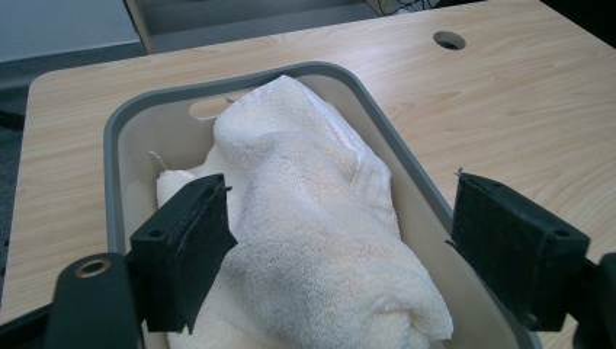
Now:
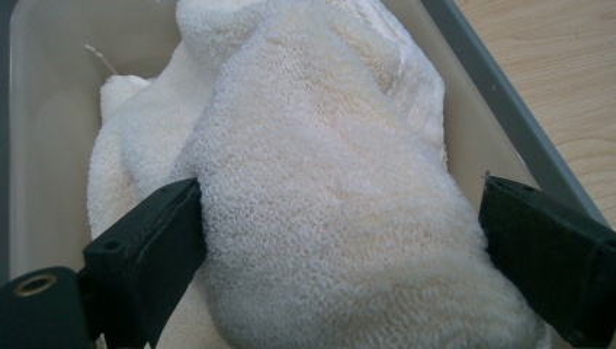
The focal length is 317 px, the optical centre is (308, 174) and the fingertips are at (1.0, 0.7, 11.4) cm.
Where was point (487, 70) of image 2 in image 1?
[412, 164]
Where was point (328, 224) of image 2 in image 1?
[320, 249]
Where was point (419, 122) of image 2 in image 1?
[373, 197]
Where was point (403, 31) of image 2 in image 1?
[359, 142]
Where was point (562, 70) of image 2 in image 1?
[485, 152]
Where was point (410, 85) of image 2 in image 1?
[365, 174]
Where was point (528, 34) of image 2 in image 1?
[458, 127]
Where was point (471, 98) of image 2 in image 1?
[407, 180]
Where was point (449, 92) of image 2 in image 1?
[394, 176]
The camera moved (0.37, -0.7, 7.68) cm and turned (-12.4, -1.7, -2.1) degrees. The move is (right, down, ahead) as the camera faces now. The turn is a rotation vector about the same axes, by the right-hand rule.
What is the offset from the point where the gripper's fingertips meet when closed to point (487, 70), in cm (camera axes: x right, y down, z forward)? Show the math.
In image 1: (412, 164)
Lens distortion: small
Without the rotation = (412, 164) rotated by (12.4, 1.7, 2.1) degrees = (427, 98)
Parallax in x = 427 - 487 = -60 px
Pixels from centre = 427 - 308 = 119 px
Depth = (focal length * move right - pixels from centre * move ahead) / parallax = (317 * 0.37 - 119 * 7.68) / (-60) = (117.29 - 913.92) / (-60) = -796.63 / (-60) = 13.3 cm
Right of the camera = (x - centre x) * depth / focal length = (487 - 308) * 13.3 / 317 = 7.5 cm
Down from the camera = (y - centre y) * depth / focal length = (70 - 174) * 13.3 / 317 = -4.4 cm
From the fingertips = (right, down, depth) - fingertips = (7.5, -4.4, 13.3) - (1.0, 0.7, 11.4) = (6.5, -5.1, 1.9) cm
Would closing now pinch that exact spot? no
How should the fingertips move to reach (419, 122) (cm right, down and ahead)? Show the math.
In image 1: (373, 197)
Lens distortion: small
Without the rotation = (373, 197) rotated by (12.4, 1.7, 2.1) degrees = (384, 131)
Parallax in x = 384 - 419 = -35 px
Pixels from centre = 384 - 308 = 76 px
Depth = (focal length * move right - pixels from centre * move ahead) / parallax = (317 * 0.37 - 76 * 7.68) / (-35) = (117.29 - 583.68) / (-35) = -466.39 / (-35) = 13.3 cm
Right of the camera = (x - centre x) * depth / focal length = (419 - 308) * 13.3 / 317 = 4.7 cm
Down from the camera = (y - centre y) * depth / focal length = (122 - 174) * 13.3 / 317 = -2.2 cm
From the fingertips = (right, down, depth) - fingertips = (4.7, -2.2, 13.3) - (1.0, 0.7, 11.4) = (3.7, -2.9, 1.9) cm
Would closing now pinch that exact spot? no
